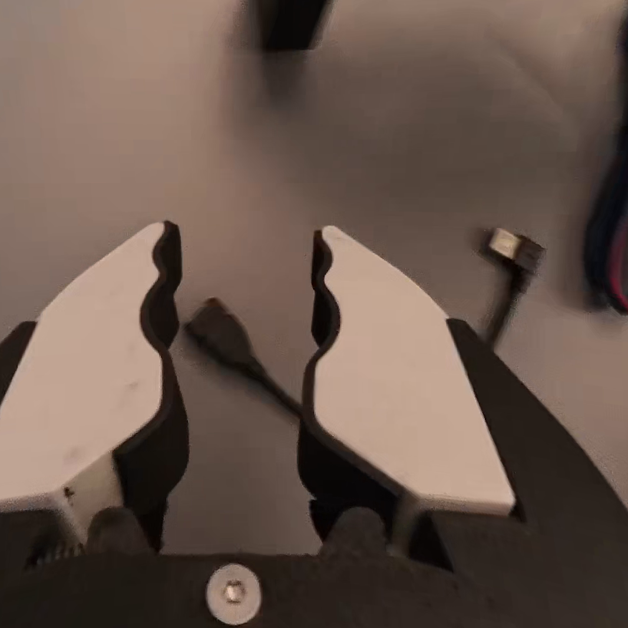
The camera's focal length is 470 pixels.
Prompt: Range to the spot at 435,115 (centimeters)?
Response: ~24 centimetres

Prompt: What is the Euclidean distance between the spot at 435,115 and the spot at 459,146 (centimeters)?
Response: ~2 centimetres

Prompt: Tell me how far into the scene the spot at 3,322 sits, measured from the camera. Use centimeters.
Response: ~18 centimetres

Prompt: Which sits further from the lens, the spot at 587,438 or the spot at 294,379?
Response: the spot at 587,438

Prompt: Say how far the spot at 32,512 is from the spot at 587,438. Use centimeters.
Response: ~28 centimetres

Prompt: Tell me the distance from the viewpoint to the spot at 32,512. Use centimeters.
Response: ~6 centimetres

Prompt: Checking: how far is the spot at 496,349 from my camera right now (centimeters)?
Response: ~26 centimetres

